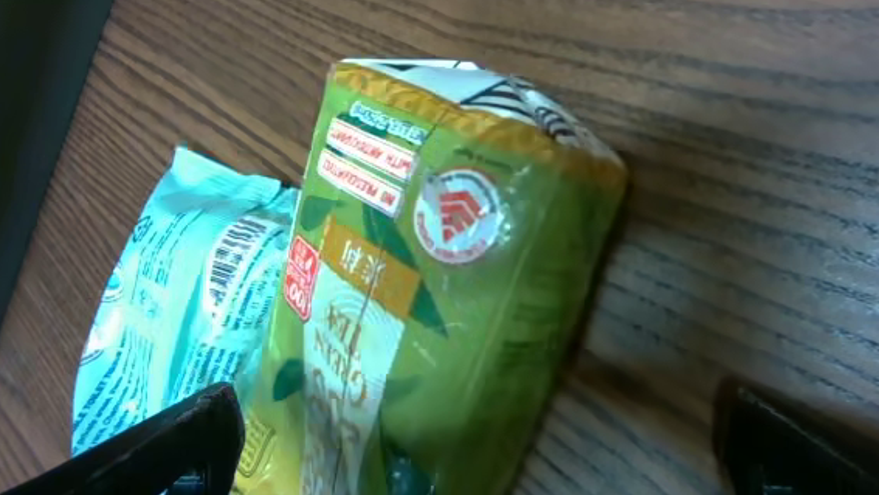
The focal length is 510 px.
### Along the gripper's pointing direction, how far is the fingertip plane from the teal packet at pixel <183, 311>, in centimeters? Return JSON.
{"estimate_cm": 4}

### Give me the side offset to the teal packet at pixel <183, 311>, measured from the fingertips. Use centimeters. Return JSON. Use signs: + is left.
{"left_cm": 8}

